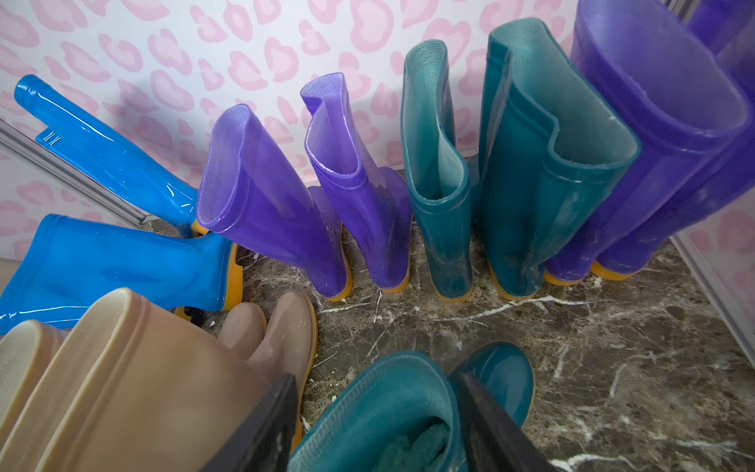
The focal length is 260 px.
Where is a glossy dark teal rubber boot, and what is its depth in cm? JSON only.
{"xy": [446, 222], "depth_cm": 18.3}
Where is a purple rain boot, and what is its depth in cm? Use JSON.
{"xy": [365, 190], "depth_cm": 21.3}
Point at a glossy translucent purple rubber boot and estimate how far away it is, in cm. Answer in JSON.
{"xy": [651, 67], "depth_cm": 16.6}
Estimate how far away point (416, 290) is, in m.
0.425
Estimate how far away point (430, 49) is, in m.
0.239
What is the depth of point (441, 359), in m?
0.366
